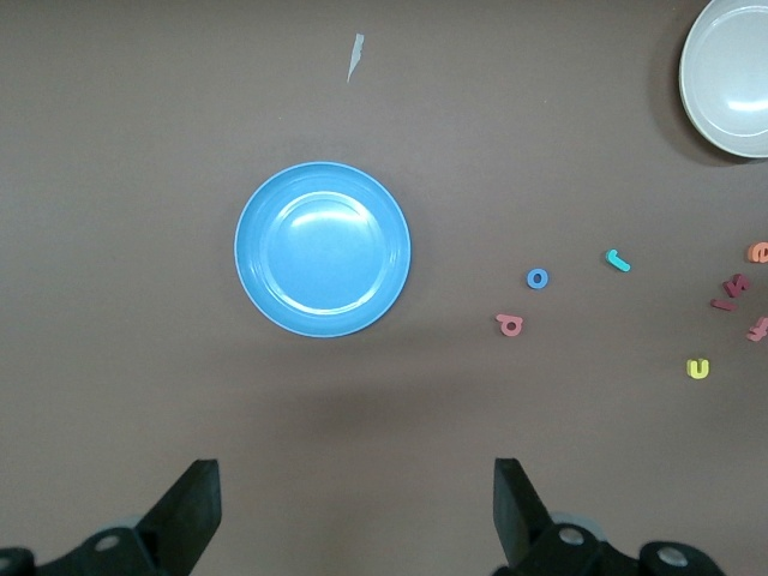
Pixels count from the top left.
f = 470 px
How wide is the empty blue plate @ (321, 250), so I know how far to open the claw?
=> 20cm
Please report the distance between the lens and the beige-white plate @ (732, 71).
=> 54cm
Work out how far the empty blue plate @ (321, 250) is from the camera's viewpoint.
=> 54cm
How far is the beige-white plate @ (732, 71) located from the empty blue plate @ (321, 250)?
=> 52cm
